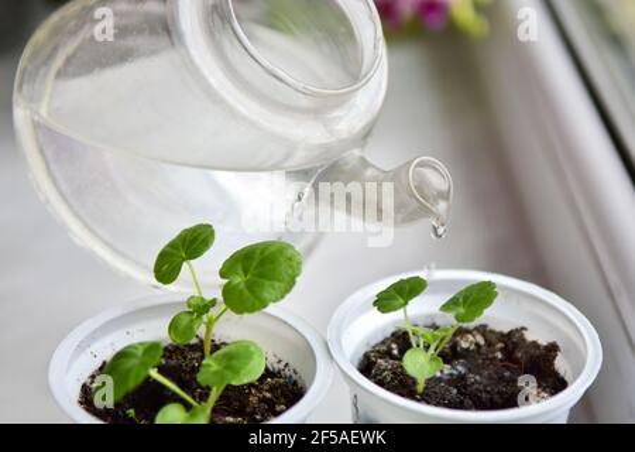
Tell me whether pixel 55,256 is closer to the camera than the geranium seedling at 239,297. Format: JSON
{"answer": false}
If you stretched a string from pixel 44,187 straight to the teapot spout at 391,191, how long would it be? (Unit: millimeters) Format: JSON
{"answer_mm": 104}
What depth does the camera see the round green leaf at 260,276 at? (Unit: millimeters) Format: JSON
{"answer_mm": 384}
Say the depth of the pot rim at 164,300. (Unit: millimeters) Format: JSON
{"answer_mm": 430}
